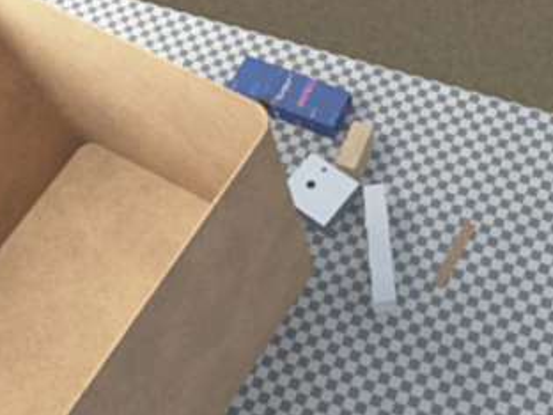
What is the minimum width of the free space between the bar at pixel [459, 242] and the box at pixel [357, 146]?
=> 4.8 in
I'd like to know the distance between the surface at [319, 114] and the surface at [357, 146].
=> 2.4 in
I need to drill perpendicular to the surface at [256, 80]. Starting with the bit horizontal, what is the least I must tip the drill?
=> 90°
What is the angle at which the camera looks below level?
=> 63°
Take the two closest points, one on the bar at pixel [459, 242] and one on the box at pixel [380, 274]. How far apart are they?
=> 1.5 in
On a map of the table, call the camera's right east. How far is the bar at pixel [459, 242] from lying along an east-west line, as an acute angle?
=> 59°
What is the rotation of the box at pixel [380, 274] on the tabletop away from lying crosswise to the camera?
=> 88°
